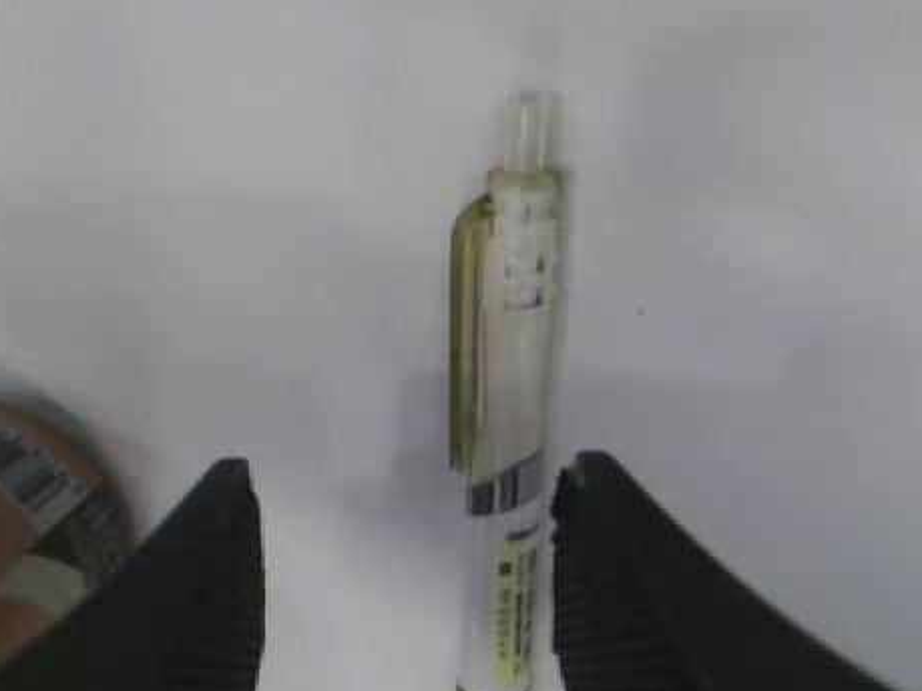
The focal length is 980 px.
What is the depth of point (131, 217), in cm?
16.0
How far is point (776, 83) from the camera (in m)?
0.13
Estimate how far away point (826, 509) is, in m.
0.15
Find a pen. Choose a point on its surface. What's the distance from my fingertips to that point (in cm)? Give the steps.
Where the fingertips would meet: pixel (402, 483), depth ≈ 12.1 cm
Pen: pixel (507, 416), depth ≈ 14.5 cm
Ahead = object depth − fingertip depth = 14.5 − 12.1 = 2.4 cm
Right of the fingertips ≈ 1.5 cm
Down from the fingertips ≈ -0.5 cm
Distance = √(ahead² + right² + down²) = √(2.4² + 1.5² + (-0.5)²) = 2.9 cm
